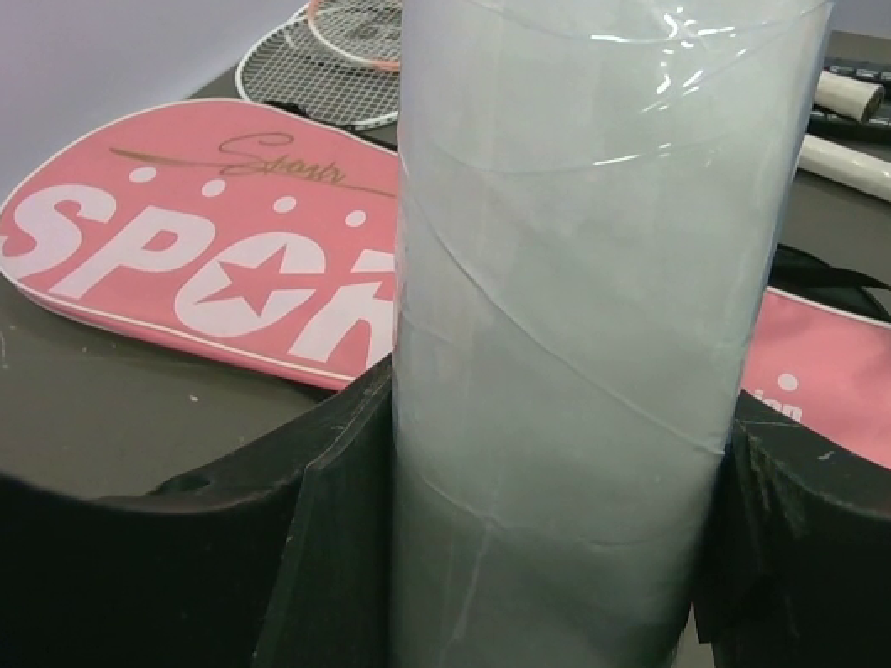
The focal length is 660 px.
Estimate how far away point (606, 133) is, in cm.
7.3
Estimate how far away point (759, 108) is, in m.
0.075
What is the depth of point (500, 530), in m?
0.091
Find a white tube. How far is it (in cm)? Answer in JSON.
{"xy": [612, 32], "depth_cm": 7.0}
